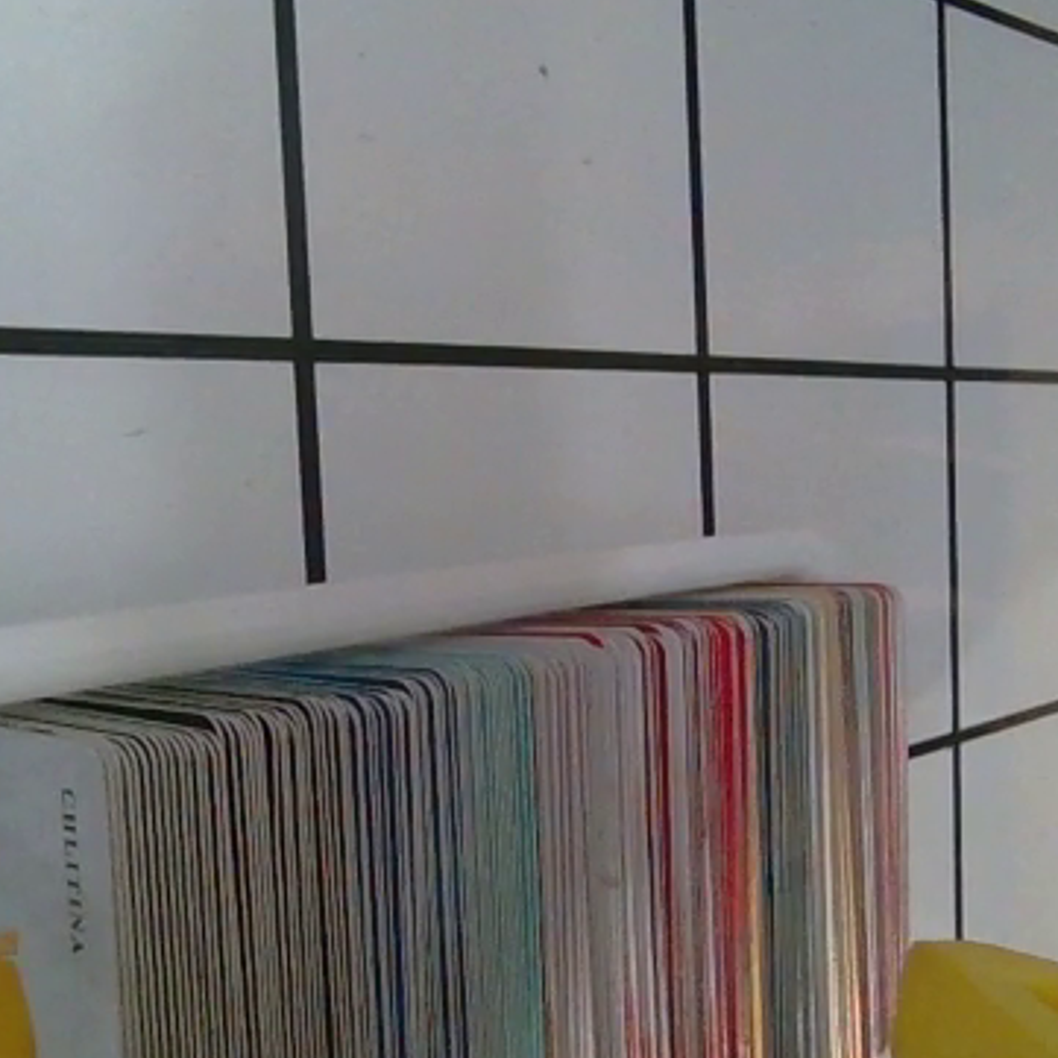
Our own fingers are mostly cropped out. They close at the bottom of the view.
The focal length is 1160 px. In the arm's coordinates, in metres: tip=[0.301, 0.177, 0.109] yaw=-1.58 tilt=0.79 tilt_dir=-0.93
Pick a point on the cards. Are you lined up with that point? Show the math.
Cards: at (458, 921)
Spot straight below the gripper: (222, 902)
Gap right in the image ≈ 0.032 m
Gap up in the image ≈ -0.009 m
Image right, in the arm's axes = (cos(yaw), sin(yaw)) = (cos(-1.58), sin(-1.58)) = (-0.009, -1.000)
Image up, in the arm's axes = (-sin(yaw), cos(yaw)) = (1.000, -0.009)
Move = gap right · image right + gap up · image up = 0.032 · (-0.009, -1.000) + (-0.009) · (1.000, -0.009) = (-0.009, -0.032) m
Target = tip + move = (0.301, 0.177) + (-0.009, -0.032) = (0.292, 0.145) m
Length of the move = √((-0.009)² + (-0.032)²) = 0.033 m
Lined up (within 0.02 m)? 0.033 ≥ 0.02, so no
